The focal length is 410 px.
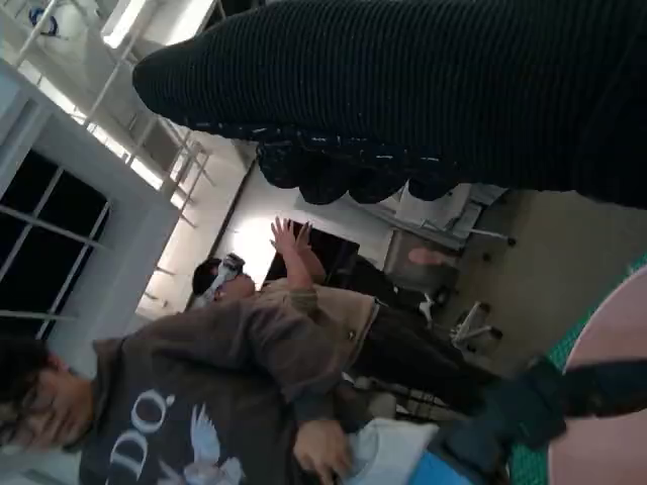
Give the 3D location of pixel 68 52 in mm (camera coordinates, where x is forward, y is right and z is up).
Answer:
(2536, -1592, 1184)

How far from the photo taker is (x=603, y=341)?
282 mm

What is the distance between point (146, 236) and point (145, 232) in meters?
0.035

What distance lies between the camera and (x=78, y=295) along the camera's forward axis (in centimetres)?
321.2

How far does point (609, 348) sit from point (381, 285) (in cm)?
243.7

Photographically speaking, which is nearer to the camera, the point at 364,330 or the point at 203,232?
the point at 364,330

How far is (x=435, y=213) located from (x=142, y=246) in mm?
2424

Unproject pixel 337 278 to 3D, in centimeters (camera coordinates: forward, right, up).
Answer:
(265.5, 9.6, -24.4)

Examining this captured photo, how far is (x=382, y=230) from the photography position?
4.451m

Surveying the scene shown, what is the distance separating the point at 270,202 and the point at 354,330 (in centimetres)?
316.7

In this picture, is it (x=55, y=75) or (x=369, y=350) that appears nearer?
(x=369, y=350)

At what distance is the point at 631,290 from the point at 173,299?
15.000ft

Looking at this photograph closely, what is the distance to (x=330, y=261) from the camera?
3998mm

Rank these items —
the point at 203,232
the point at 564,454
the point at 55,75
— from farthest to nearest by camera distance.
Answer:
the point at 203,232, the point at 55,75, the point at 564,454

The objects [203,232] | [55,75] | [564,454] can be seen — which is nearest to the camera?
[564,454]

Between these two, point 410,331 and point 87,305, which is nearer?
point 410,331

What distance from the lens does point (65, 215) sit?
9.228 ft

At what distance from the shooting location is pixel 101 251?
3.291 meters

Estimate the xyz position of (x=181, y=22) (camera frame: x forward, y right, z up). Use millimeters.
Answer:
(2705, -942, 1460)

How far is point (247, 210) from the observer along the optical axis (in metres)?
4.638

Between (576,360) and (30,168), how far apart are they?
9.621 ft

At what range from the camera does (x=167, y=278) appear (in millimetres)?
4464

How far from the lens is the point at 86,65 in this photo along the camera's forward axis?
2658mm
